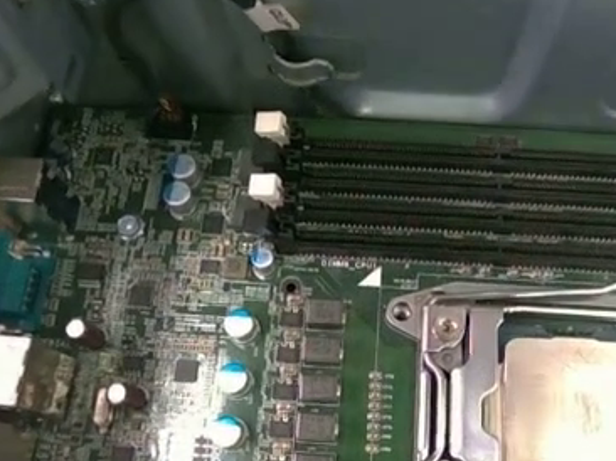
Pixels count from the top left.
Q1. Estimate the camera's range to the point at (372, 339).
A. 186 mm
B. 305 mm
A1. A

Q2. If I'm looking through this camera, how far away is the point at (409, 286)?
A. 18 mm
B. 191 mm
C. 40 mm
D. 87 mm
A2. B

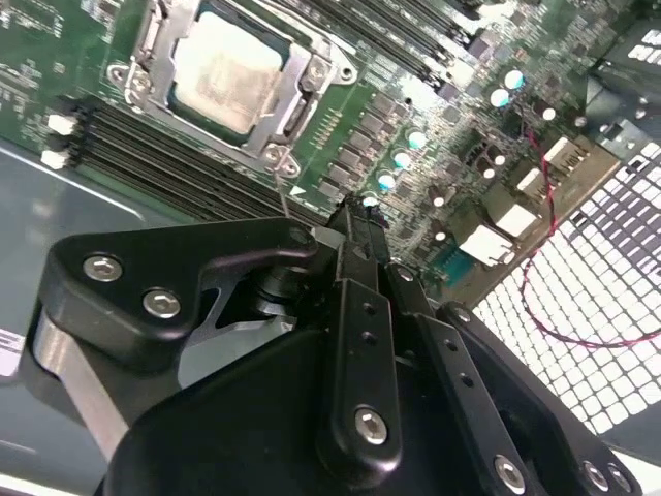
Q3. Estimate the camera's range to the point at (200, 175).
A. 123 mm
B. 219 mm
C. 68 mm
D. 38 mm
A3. B

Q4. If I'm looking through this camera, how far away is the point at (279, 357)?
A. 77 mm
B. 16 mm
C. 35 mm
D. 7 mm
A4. A

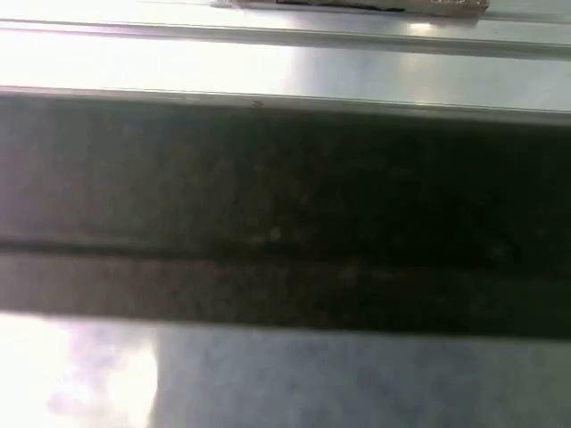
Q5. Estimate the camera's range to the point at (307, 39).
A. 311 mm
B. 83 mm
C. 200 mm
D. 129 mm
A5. C

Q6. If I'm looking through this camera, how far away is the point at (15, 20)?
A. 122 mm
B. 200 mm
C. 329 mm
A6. B

